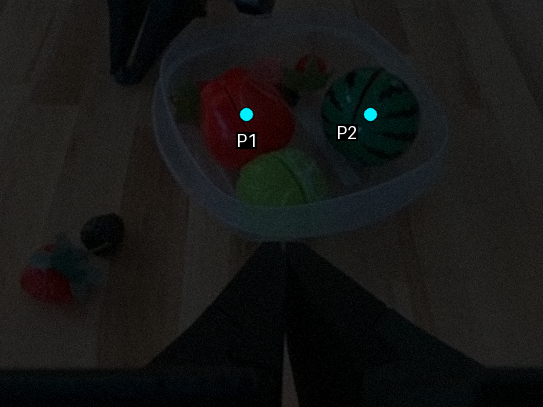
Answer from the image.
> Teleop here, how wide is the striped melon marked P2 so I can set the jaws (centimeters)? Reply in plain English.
My estimate is 5.8 cm.
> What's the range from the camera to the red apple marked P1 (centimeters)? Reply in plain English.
It's roughly 30.5 cm from the lens.
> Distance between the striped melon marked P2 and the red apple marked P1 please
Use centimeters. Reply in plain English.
Roughly 7.4 cm in a straight line.
